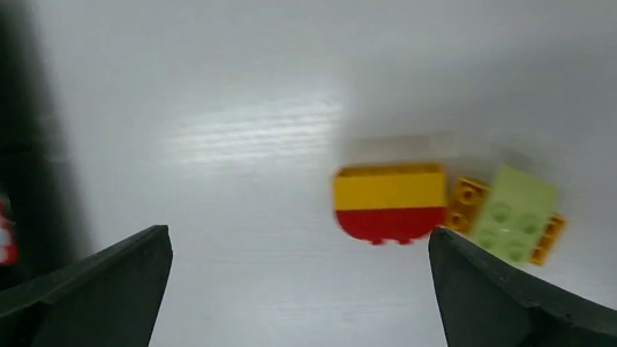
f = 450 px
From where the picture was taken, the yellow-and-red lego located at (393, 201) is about twenty-six centimetres away.
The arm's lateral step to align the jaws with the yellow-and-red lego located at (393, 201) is five centimetres right.
